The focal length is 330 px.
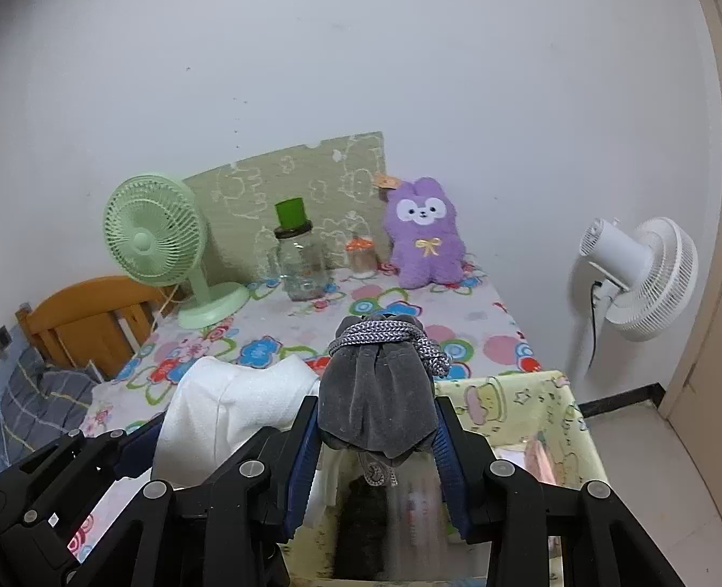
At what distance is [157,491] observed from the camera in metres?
0.060

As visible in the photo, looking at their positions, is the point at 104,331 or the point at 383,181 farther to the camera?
the point at 104,331

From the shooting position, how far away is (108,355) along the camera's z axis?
85.6 centimetres

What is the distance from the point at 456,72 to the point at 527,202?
0.325 meters

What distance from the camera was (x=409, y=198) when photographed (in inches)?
23.97

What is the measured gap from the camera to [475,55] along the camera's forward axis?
515mm

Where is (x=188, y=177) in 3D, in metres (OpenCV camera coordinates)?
(-0.396, -0.273, 0.653)

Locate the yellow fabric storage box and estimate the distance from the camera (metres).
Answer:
(565, 427), 0.186 metres

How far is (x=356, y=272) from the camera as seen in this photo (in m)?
0.668

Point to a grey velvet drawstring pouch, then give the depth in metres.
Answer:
[373,384], 0.108 metres

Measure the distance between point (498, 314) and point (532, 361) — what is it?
0.119m

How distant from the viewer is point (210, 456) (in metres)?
0.120

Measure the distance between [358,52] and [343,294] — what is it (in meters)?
0.493

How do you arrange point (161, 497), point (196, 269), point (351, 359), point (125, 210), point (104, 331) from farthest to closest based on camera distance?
point (104, 331) > point (196, 269) > point (125, 210) > point (351, 359) > point (161, 497)

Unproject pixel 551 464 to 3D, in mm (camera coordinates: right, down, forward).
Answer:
(144, 127, 195)

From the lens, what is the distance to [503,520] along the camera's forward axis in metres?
0.056

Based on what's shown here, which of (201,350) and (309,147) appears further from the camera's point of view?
(309,147)

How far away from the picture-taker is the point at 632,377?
2.941 feet

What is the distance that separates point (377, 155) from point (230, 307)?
1.401 ft
